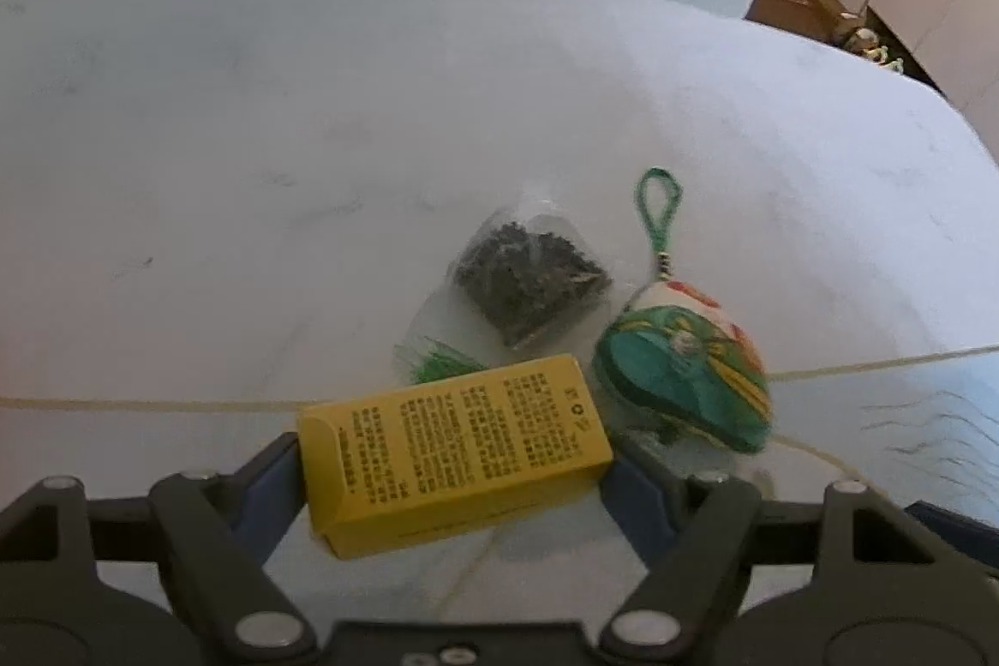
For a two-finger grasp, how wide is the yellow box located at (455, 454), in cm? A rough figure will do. roughly 3 cm
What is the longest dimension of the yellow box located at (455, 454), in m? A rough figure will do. My estimate is 0.06 m.
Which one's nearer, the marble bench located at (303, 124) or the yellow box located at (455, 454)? The yellow box, it seems.
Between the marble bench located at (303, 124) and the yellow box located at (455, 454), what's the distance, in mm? I get 204 mm.
